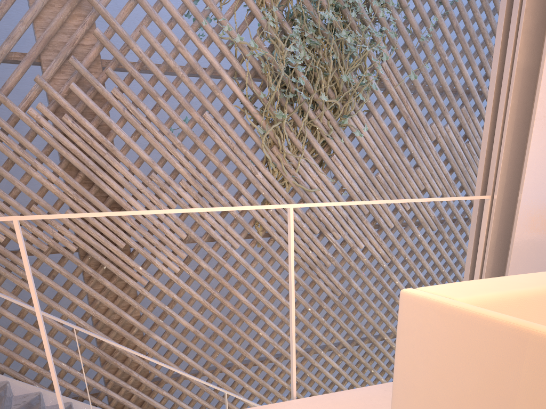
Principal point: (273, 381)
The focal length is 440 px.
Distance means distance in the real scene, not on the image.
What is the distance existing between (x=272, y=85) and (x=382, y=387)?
69.9 inches

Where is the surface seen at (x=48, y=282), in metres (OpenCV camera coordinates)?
(-1.06, -0.47, 2.08)

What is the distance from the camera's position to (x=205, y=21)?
1955 millimetres

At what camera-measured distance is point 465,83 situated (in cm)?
276

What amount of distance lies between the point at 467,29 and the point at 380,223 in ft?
3.93

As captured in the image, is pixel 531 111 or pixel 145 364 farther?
pixel 145 364

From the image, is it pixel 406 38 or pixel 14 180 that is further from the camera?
pixel 406 38

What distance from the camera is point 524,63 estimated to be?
1.04 meters

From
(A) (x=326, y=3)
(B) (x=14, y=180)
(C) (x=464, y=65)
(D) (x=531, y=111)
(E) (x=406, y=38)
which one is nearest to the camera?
(D) (x=531, y=111)

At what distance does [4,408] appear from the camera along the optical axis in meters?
1.87

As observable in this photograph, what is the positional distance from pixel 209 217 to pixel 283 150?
536 millimetres

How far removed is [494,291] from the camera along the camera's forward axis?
27.8 inches

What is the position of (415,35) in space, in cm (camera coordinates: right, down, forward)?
(82, -198, 251)

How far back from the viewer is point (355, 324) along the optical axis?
2.98m

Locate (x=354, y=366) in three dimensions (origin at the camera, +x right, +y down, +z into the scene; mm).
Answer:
(573, -98, 3072)

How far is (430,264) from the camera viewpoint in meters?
4.57

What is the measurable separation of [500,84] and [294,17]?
1618 millimetres

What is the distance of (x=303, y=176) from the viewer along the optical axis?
2448mm

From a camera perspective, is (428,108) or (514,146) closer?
(514,146)

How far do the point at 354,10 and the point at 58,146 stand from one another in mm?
1705

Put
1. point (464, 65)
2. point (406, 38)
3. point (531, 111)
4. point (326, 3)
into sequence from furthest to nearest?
point (464, 65), point (406, 38), point (326, 3), point (531, 111)

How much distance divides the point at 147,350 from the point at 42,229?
749 millimetres

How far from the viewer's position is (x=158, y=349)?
8.14 feet
